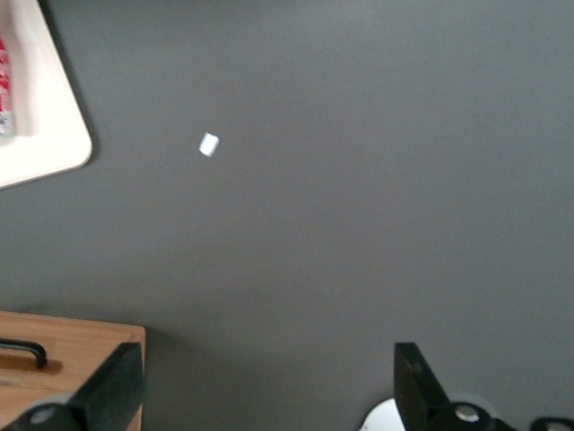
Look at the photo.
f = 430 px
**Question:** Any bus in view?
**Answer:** no

**Question:** Tell me how far into the scene the spot at pixel 220,67 sits, measured from the camera. Tell me briefly.
**Answer:** 59.7 cm from the camera.

**Question:** Does this frame include the tray?
**Answer:** yes

